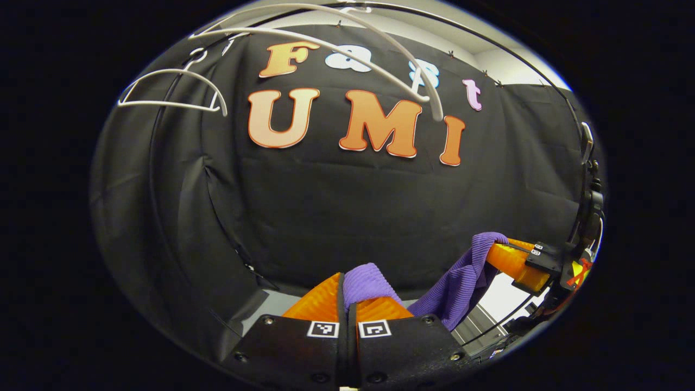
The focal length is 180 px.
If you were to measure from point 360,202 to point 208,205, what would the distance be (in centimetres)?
71.0

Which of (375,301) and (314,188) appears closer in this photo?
(375,301)

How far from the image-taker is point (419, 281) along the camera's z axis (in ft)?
2.93

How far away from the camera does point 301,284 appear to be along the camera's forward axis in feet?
2.94

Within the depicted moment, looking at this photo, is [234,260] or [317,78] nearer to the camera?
[317,78]

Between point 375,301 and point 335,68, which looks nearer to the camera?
point 375,301

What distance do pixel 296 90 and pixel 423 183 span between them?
2.392 feet

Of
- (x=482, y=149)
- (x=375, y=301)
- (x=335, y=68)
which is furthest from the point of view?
(x=482, y=149)

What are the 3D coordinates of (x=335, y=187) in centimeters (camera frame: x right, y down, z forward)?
(-4.9, -5.1, 72.6)

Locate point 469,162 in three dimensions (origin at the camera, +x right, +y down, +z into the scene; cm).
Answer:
(62.9, -20.8, 71.3)

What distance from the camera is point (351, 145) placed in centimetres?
66.9

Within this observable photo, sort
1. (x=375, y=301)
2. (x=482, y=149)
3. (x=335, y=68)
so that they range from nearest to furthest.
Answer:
(x=375, y=301)
(x=335, y=68)
(x=482, y=149)

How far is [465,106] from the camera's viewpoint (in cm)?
63.9

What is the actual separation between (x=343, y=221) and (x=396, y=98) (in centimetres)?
67.0

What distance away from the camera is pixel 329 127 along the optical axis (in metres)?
0.64

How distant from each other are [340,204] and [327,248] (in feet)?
0.88

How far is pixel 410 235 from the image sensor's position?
0.82 m

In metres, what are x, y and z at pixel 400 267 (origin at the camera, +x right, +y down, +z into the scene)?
(0.307, 0.448, 0.879)

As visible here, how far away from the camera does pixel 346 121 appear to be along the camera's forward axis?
2.091 ft

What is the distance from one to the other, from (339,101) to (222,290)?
1.12m

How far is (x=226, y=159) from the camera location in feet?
2.11

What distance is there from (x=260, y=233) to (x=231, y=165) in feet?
1.32

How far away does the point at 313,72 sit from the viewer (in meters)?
0.54
